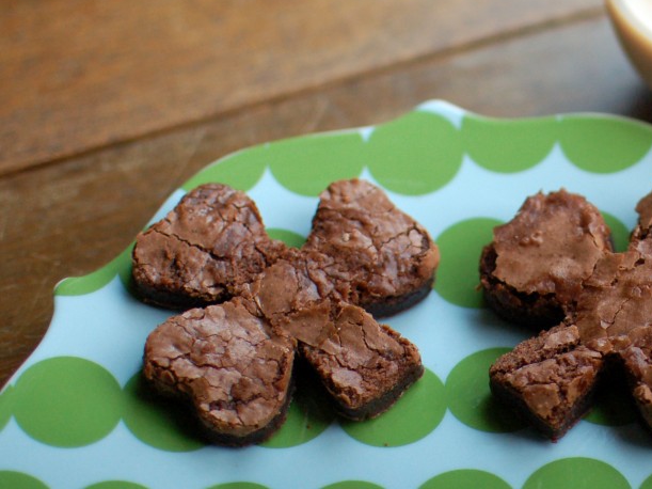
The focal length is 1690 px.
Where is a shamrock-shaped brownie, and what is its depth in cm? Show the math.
Location: (281, 306)
Edge pixels: (147, 337), (431, 280)
Apparent span = sqrt((431 - 147)**2 + (337 - 280)**2) = 290 px
Physical span ~ 6.8 cm
Distance from the camera = focal length * physical span / apparent span = 1690 * 6.8 / 290 = 39.6 cm
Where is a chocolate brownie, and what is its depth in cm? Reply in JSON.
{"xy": [640, 315], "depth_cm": 38.8}
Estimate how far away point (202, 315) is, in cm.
38.8
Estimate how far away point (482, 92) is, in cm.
48.3
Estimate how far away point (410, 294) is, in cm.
40.3
